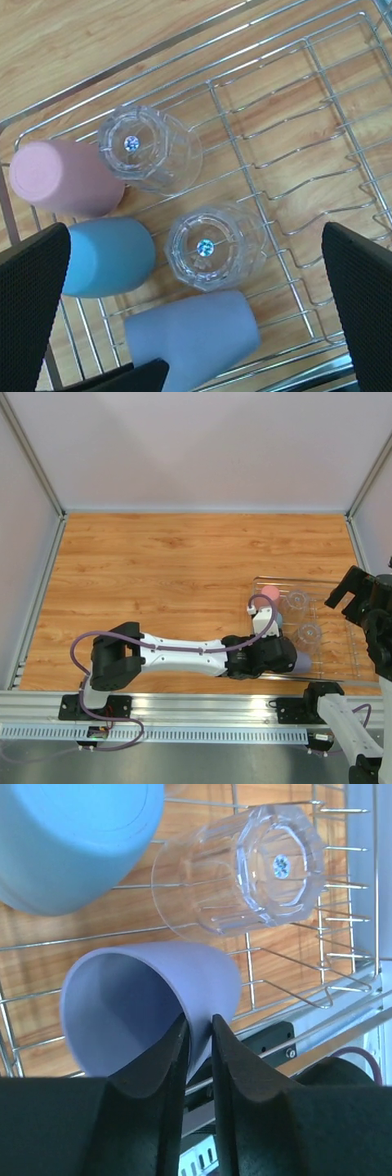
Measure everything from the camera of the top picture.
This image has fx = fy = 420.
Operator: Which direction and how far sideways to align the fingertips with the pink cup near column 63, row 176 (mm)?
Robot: For the pink cup near column 63, row 176: 111 millimetres to the left.
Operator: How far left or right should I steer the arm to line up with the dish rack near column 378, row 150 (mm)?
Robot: Close to 182 millimetres to the right.
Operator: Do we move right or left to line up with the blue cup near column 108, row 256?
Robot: From what I can see, left.
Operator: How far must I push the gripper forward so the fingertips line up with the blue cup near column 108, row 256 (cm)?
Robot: Looks like 8.9 centimetres.
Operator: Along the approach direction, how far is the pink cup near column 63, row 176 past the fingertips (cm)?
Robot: Roughly 14.0 centimetres.
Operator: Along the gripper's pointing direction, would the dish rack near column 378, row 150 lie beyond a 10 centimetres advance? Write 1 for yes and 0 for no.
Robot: 1
